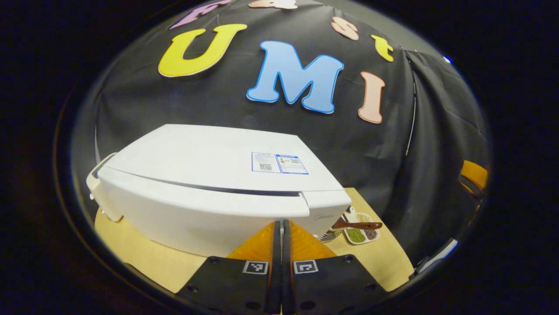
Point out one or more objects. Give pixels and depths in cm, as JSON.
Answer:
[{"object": "brown wooden spoon", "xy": [358, 225], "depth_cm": 27.0}]

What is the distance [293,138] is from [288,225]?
0.292 metres

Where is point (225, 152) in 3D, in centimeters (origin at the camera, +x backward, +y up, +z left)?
(-23.3, 1.6, 9.6)

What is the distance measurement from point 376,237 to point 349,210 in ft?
0.640

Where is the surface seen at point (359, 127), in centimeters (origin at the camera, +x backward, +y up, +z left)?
(-58.0, 17.7, -38.3)

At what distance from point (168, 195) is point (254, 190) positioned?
109 millimetres

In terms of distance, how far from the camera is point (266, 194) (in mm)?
172

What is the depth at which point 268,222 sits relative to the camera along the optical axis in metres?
0.147

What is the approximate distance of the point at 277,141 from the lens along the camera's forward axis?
0.332 meters

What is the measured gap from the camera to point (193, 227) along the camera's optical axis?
141 mm

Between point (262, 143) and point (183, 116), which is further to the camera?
point (183, 116)

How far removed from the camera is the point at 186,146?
8.73 inches

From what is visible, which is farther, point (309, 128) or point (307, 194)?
point (309, 128)

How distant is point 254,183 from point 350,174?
65.8 cm

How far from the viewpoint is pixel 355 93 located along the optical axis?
506 mm

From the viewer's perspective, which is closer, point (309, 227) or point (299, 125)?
point (309, 227)

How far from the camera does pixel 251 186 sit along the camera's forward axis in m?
0.170

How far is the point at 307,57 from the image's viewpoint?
0.402 metres
